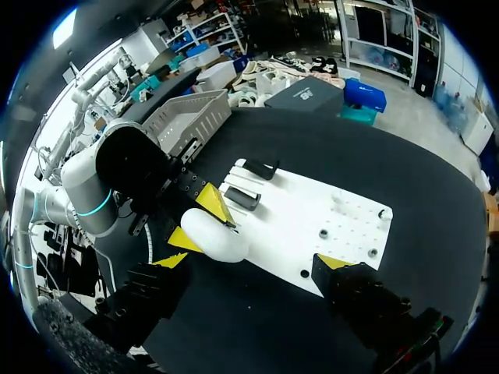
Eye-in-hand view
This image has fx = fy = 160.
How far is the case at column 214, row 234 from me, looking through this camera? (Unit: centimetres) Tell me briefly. From the viewpoint of this photo, the case at column 214, row 234 is 10.5cm away.
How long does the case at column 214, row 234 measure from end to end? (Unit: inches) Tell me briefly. The longest visible dimension of the case at column 214, row 234 is 2.2in.
